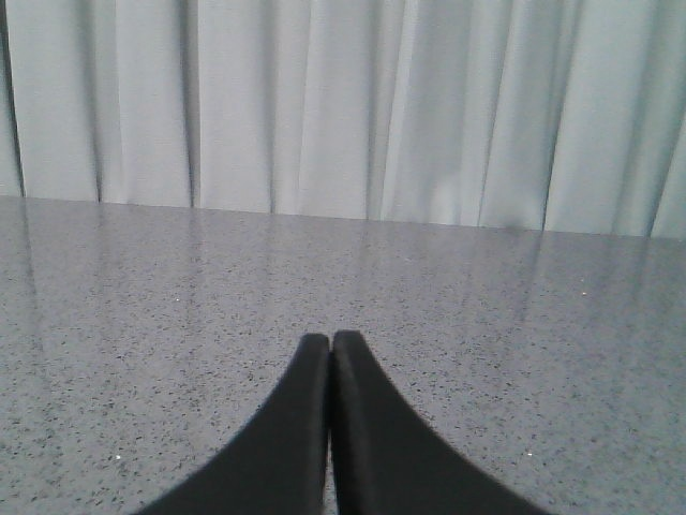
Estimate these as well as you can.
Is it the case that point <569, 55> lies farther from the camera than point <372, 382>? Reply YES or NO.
YES.
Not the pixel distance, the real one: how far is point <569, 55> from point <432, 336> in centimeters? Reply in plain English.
My estimate is 50.8 cm.
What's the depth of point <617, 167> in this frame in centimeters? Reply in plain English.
Roughly 74.4 cm.
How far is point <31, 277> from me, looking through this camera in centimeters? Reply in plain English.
About 50.4 cm.
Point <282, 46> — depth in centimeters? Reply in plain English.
Its depth is about 72.7 cm.
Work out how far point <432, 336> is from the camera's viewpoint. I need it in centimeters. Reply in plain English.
It's about 43.4 cm away.
